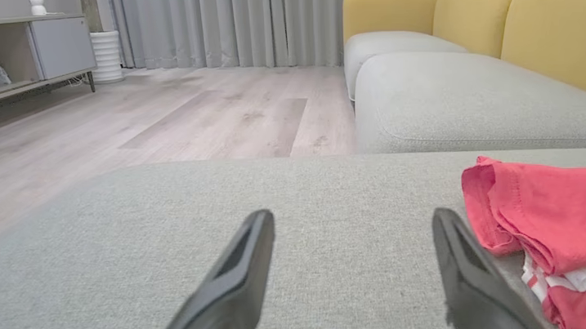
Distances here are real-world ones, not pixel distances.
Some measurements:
distance from pixel (405,106) to pixel (176,11) is roughly 340 cm
In this image, the depth of pixel (405,106) is roughly 77 cm.
Measured from the camera, pixel (513,225) is 24 cm away.
From the lens, pixel (58,31) is about 253 cm away.
